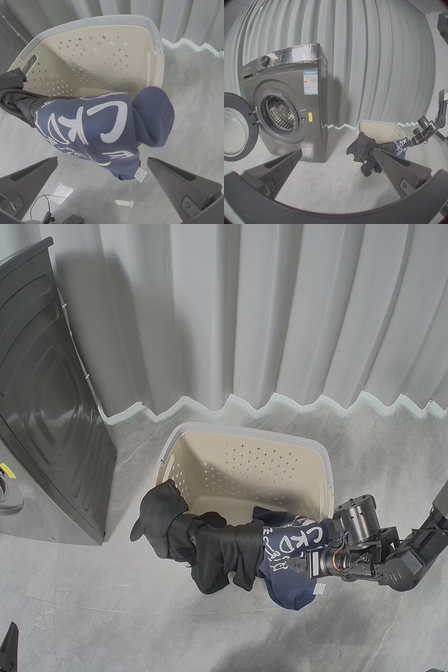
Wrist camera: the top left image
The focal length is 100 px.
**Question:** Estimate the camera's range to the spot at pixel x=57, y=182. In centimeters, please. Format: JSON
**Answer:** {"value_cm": 37.9}

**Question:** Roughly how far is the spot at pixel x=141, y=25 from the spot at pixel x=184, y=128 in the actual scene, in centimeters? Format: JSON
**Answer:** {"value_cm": 44.4}

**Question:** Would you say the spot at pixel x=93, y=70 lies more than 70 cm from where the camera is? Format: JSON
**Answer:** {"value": false}

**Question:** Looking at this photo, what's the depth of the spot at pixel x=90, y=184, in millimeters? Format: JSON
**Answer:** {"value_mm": 366}

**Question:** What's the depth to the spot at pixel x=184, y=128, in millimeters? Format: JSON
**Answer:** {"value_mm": 397}

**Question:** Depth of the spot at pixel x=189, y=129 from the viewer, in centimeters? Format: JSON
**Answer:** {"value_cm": 39.2}

